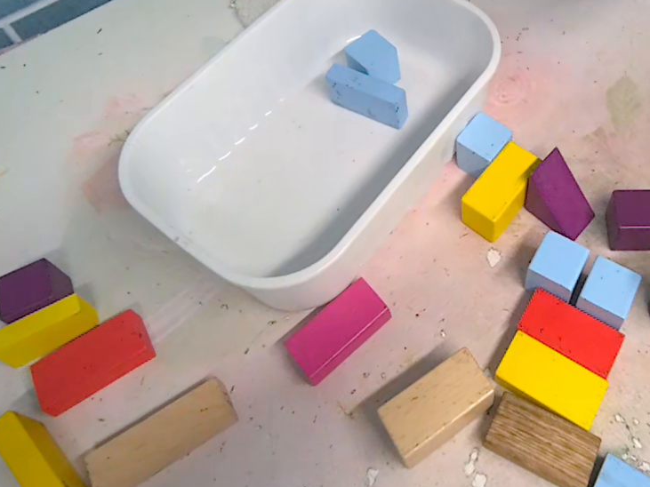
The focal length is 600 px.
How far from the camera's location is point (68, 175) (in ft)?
1.611

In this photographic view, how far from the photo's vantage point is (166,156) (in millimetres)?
429

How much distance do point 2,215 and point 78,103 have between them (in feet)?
0.310

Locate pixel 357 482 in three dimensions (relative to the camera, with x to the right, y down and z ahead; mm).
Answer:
(22, 122, 349)

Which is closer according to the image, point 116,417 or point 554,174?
point 554,174

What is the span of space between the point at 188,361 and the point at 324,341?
0.086 metres

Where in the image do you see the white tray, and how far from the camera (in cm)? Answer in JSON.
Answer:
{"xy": [290, 287], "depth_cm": 34.4}

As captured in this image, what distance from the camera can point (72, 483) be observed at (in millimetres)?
377

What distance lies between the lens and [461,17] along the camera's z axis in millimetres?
420

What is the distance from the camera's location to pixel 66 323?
0.418 meters

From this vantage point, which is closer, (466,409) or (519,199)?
(466,409)

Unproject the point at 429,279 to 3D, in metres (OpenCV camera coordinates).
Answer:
(0.070, 0.023, 0.390)

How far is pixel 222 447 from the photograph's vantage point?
37.7 centimetres

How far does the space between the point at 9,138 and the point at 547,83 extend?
0.406 m

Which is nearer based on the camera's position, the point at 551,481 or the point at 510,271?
the point at 551,481

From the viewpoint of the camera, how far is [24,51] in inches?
22.03

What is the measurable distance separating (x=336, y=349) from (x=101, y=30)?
13.76 inches

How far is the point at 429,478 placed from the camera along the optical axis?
1.115ft
